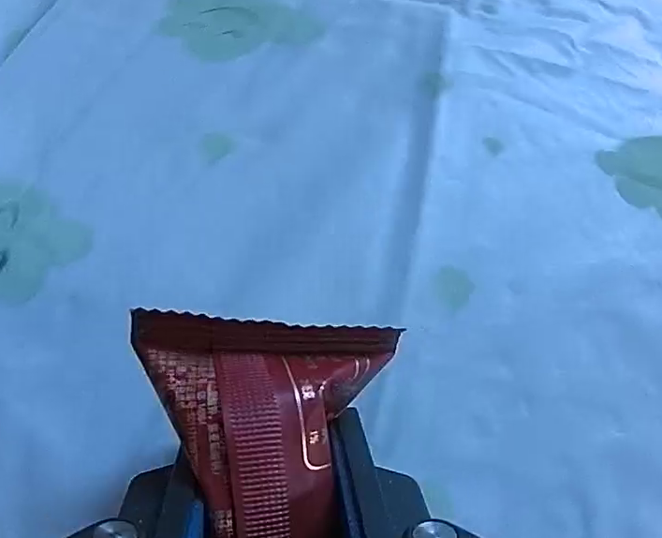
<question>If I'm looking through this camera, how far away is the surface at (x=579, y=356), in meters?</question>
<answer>around 0.142 meters</answer>
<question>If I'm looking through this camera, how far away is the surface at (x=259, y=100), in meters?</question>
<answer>around 0.188 meters</answer>
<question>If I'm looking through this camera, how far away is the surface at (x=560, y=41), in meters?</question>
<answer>around 0.213 meters</answer>
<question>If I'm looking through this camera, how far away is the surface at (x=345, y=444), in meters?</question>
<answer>around 0.098 meters</answer>
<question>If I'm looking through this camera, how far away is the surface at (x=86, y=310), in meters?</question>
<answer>around 0.144 meters</answer>
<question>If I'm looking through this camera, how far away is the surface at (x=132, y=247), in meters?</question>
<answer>around 0.155 meters</answer>
